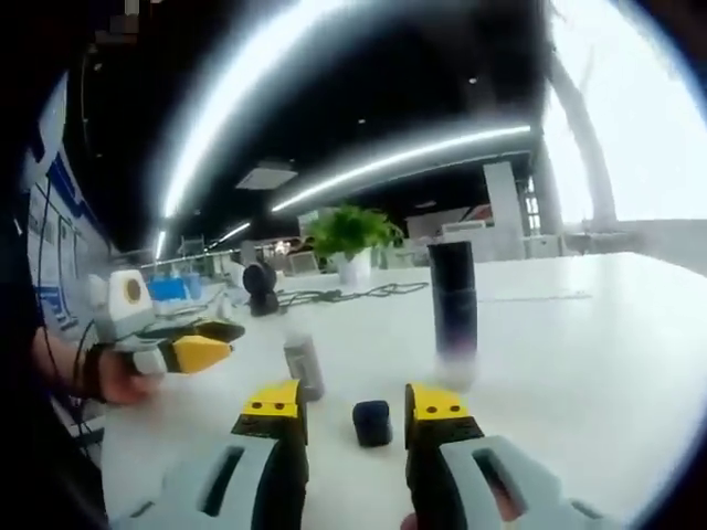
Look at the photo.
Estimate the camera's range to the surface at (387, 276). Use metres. Approx. 0.97m.
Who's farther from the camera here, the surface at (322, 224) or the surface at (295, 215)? The surface at (295, 215).
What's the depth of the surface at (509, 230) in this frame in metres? Approx. 1.09m.
